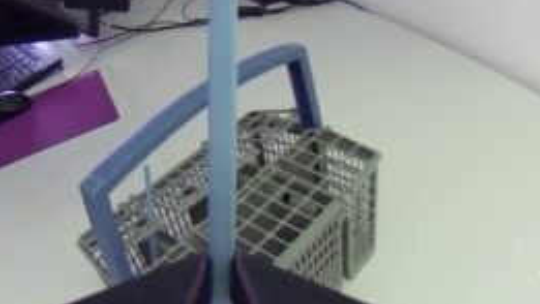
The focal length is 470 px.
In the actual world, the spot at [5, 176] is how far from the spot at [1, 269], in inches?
~8.4 inches
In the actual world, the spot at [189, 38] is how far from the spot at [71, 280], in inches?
~25.6 inches
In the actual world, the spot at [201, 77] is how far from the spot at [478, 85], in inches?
~18.5 inches
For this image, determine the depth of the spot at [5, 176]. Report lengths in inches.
The depth is 25.8 inches.
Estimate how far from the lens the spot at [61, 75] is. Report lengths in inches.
37.1 inches.
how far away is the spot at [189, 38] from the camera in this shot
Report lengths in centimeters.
Approximately 98.9 centimeters.
